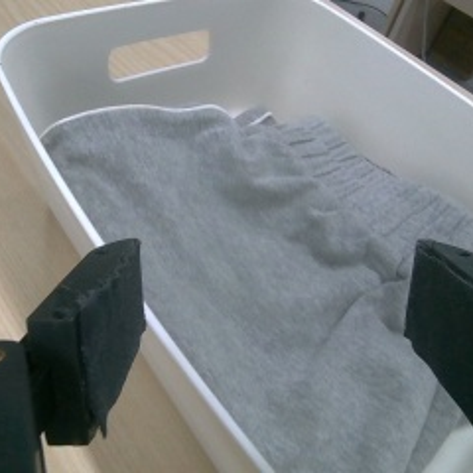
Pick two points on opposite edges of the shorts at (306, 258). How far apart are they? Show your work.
Real size ≈ 20.7 cm
Edges: (190, 108), (445, 437)
Apparent size = √((445 − 190)² + (437 − 108)²) = 416 px
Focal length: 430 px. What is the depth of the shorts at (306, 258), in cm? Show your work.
Distance from the camera = focal length × real size ÷ apparent size = 430 × 20.7 ÷ 416 = 21.4 cm
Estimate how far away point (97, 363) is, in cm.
7.2
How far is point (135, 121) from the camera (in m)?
0.220
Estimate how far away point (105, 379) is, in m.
0.075
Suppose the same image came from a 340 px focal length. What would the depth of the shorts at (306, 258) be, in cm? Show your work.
Distance from the camera = focal length × real size ÷ apparent size = 340 × 20.7 ÷ 416 = 16.9 cm
